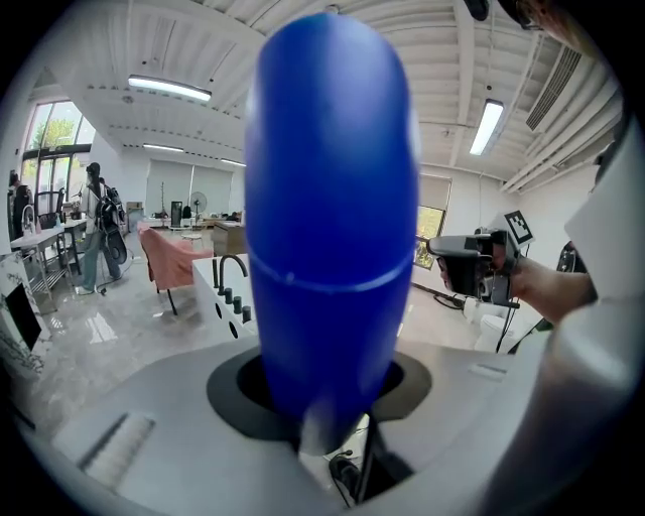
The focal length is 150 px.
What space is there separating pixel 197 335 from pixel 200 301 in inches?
12.18

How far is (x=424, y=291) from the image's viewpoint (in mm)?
3060

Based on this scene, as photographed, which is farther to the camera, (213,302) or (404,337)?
(404,337)

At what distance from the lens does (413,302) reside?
245.4cm

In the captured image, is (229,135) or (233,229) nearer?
(233,229)

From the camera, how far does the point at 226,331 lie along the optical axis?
80.8cm

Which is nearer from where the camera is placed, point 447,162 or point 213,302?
point 213,302

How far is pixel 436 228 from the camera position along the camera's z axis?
307.2 cm

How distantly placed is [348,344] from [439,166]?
4.39 meters

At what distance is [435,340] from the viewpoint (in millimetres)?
1489

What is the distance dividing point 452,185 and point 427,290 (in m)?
2.51

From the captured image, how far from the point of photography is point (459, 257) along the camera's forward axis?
0.18 metres

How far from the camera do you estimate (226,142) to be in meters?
3.40

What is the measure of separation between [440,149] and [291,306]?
394.2cm

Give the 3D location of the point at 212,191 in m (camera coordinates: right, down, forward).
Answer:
(-4.312, -2.565, 5.102)

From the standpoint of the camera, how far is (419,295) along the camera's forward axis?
2.79m

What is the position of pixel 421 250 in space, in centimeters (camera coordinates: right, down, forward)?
(256.8, -13.0, 339.0)
